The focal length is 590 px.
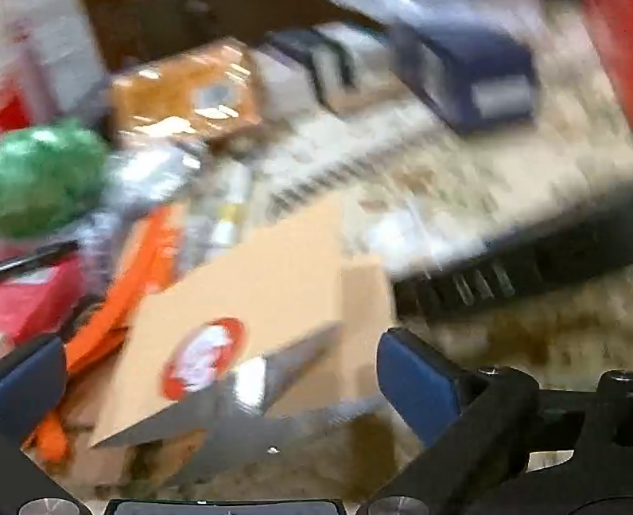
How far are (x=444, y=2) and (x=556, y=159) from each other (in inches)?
6.84

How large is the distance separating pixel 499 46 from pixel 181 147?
0.781 feet

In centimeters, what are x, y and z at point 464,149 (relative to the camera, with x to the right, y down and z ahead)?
(10.4, -7.3, 40.3)

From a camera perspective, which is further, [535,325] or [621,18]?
[621,18]

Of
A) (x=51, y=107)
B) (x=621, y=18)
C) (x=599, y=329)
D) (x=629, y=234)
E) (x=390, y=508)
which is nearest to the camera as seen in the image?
(x=390, y=508)

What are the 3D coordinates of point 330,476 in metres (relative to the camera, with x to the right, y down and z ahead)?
(0.007, 0.083, 0.216)

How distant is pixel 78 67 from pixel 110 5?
8.86 inches

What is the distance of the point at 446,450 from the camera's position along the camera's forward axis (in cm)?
7.9

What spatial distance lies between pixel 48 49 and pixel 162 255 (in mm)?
1199

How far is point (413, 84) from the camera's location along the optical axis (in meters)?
0.49

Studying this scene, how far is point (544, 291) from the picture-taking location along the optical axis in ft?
0.48

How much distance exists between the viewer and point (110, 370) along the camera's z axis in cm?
26.4

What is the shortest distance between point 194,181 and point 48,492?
34.6 centimetres

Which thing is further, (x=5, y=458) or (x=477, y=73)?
(x=477, y=73)

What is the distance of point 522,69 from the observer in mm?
384

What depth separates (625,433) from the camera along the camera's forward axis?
0.09 metres

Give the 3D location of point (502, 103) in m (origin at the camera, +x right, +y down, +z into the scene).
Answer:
(0.133, -0.104, 0.394)

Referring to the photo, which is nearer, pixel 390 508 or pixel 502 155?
pixel 390 508

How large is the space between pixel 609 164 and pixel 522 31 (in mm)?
128

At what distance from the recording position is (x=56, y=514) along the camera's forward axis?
0.196 feet

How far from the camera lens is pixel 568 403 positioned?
0.09m

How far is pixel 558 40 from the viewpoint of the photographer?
1.795 feet

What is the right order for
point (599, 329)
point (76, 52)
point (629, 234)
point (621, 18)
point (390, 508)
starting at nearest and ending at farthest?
point (390, 508)
point (629, 234)
point (599, 329)
point (621, 18)
point (76, 52)
